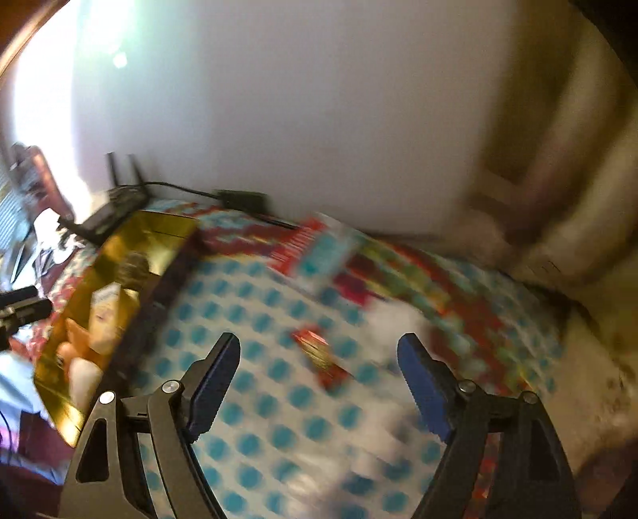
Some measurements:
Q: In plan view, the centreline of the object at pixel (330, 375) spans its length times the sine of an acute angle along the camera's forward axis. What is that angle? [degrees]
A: about 59°
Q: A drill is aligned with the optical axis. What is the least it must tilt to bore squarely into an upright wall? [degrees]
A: about 49°
